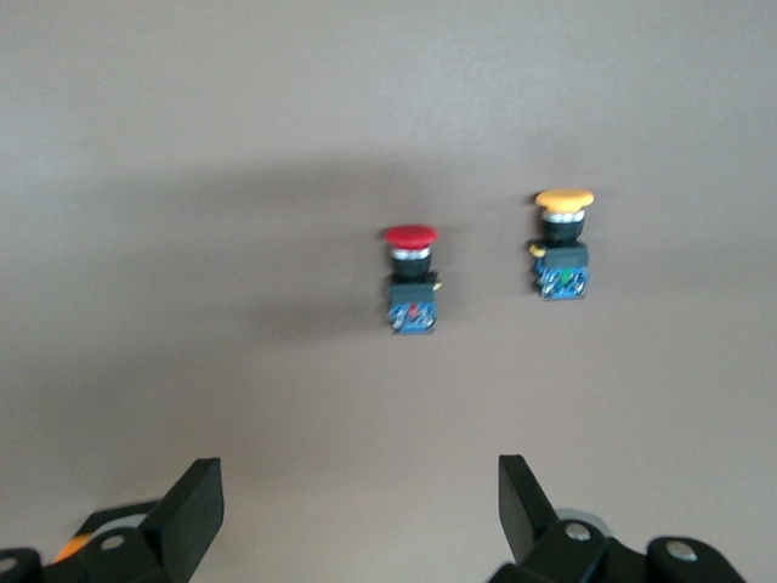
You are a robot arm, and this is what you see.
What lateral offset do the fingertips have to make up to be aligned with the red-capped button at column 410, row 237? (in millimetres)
Probably 27 mm right.
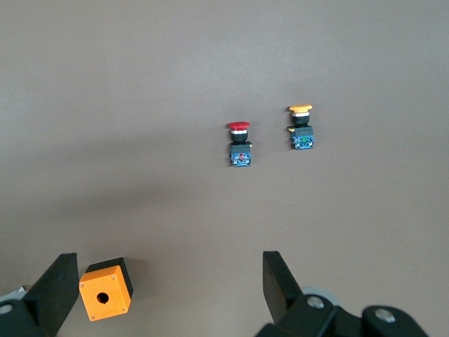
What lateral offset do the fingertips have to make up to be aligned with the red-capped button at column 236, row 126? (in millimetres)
Probably 95 mm right.
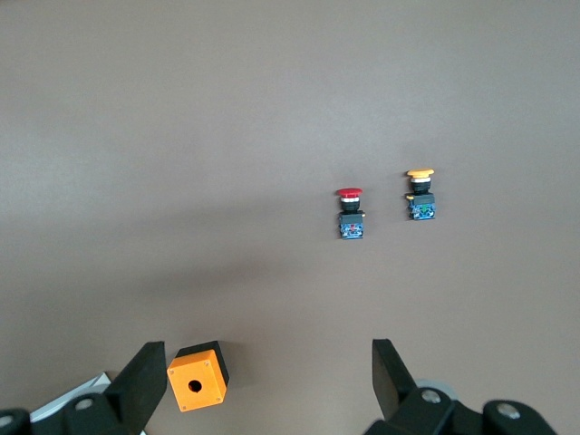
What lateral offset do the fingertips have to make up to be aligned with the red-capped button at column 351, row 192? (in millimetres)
Probably 106 mm right.
